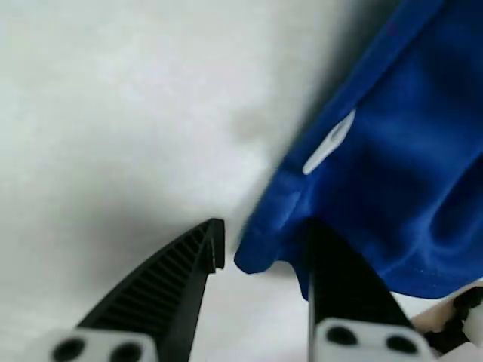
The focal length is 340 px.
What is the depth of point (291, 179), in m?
0.12
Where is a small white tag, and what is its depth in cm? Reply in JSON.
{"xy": [336, 136], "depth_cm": 10.7}
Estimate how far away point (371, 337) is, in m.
0.07
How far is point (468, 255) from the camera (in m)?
0.15
